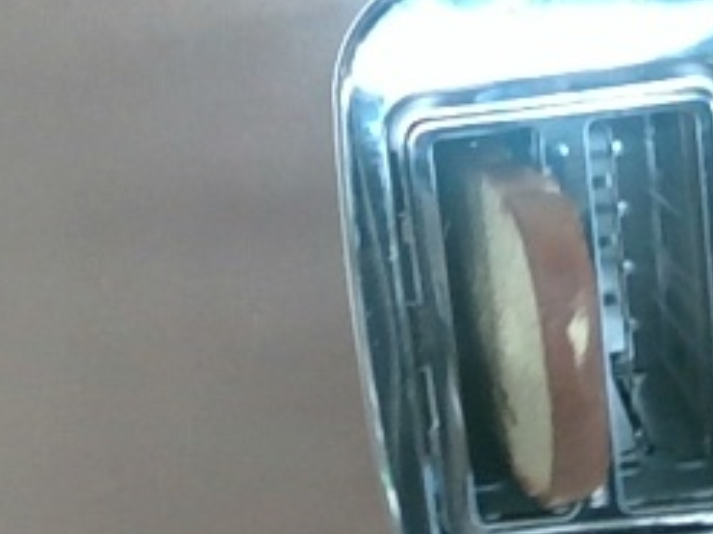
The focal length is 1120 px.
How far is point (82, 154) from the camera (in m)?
0.564
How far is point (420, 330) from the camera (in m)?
0.387
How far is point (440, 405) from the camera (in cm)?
39.2
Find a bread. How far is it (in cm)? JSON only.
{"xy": [532, 269], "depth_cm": 32.8}
